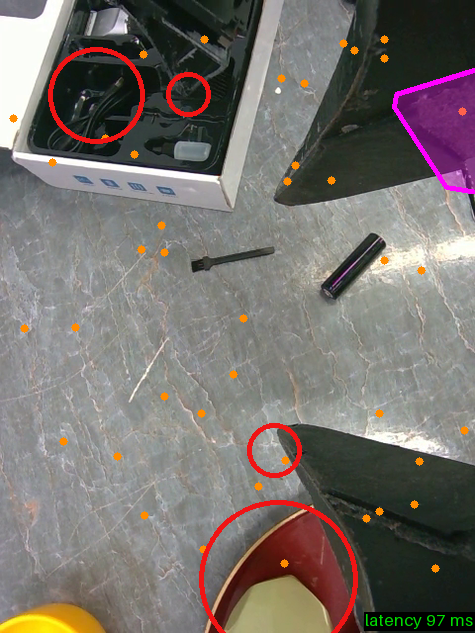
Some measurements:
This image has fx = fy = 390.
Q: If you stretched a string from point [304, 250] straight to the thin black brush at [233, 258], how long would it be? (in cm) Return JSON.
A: {"result_cm": 6.7}
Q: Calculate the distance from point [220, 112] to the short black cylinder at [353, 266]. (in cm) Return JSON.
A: {"result_cm": 18.0}
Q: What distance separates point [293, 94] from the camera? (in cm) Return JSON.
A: {"result_cm": 39.2}
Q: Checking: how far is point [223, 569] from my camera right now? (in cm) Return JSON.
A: {"result_cm": 31.9}
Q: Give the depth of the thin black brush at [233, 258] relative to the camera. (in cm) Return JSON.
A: {"result_cm": 36.6}
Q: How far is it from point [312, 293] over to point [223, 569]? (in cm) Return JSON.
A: {"result_cm": 24.6}
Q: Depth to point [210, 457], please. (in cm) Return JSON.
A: {"result_cm": 33.8}
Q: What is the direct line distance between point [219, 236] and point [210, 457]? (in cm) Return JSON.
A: {"result_cm": 20.3}
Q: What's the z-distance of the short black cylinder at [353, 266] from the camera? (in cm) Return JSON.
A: {"result_cm": 33.7}
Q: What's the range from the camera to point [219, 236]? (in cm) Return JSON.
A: {"result_cm": 37.5}
